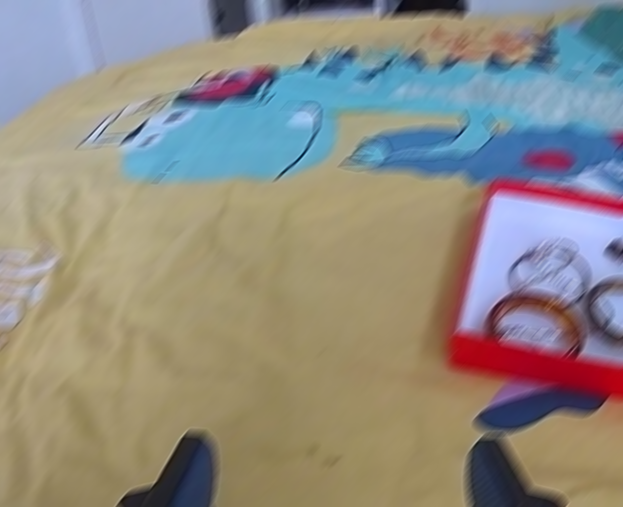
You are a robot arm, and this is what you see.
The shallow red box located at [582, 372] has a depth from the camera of 0.31m.
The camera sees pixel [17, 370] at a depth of 0.41m.
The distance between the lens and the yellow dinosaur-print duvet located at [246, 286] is 0.46m.
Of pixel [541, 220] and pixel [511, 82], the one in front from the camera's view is pixel [541, 220].
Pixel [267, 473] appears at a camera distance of 0.30m.
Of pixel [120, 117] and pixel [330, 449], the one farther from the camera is pixel [120, 117].
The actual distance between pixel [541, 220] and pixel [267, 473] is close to 0.35m.
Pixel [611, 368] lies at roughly 0.30m from the camera.
